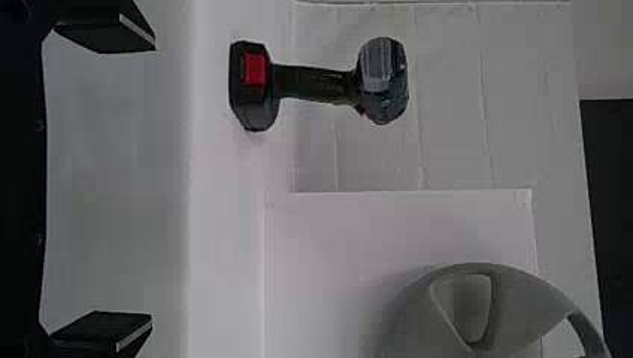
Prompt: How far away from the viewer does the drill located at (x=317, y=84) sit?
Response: 0.300 m

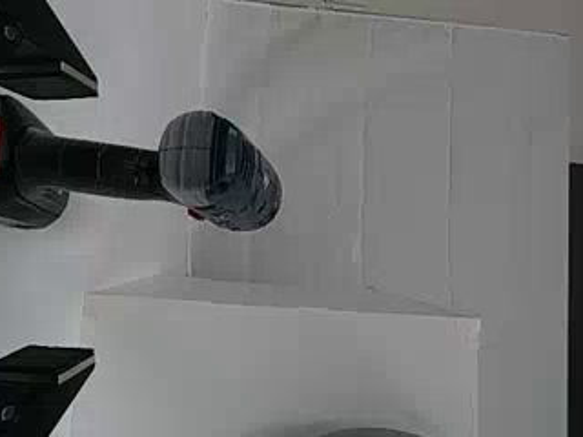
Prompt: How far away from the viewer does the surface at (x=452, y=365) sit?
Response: 0.404 m

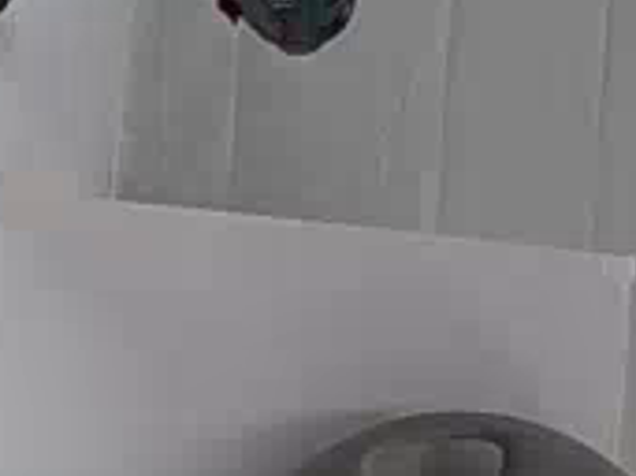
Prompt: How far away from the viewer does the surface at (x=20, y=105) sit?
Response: 0.510 m

